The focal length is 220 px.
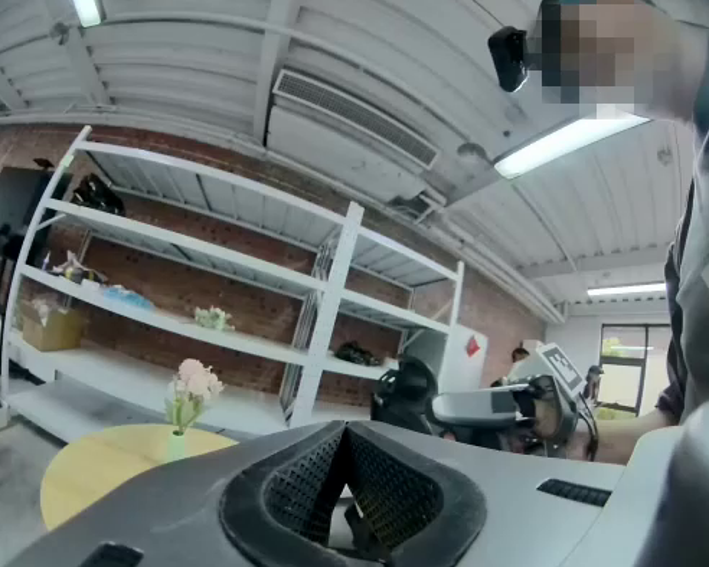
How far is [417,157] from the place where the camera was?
5.002ft

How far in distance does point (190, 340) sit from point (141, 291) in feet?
1.790

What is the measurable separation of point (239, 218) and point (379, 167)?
3.831ft

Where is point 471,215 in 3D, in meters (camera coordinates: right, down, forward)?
(1.305, -0.787, 2.295)

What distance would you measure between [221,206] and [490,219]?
2616mm

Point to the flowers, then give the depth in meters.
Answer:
(192, 377), 0.370 meters

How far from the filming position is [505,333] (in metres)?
2.879

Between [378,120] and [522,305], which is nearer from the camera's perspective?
[378,120]

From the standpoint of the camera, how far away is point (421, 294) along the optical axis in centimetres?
225.1

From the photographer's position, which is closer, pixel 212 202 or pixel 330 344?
pixel 212 202

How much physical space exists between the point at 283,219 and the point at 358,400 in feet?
5.377

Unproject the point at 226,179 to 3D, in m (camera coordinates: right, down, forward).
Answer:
(-0.672, -0.587, 1.035)

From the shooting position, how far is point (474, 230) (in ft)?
8.339

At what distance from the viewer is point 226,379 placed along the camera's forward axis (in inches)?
54.74

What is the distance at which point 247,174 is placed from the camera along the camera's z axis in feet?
5.622

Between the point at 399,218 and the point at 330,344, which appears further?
the point at 399,218

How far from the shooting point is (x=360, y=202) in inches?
81.09

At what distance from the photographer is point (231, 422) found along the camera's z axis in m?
0.873
